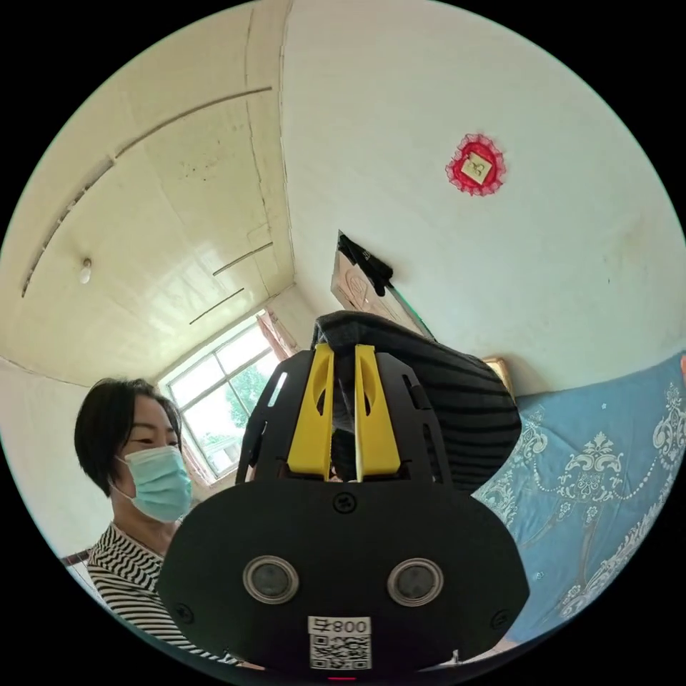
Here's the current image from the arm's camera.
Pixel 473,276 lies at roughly 79 centimeters from the camera.
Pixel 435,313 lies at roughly 116 centimeters from the camera.
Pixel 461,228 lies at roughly 69 centimeters from the camera.
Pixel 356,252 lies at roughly 149 centimeters from the camera.
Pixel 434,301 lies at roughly 111 centimeters from the camera.
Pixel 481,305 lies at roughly 83 centimeters from the camera.
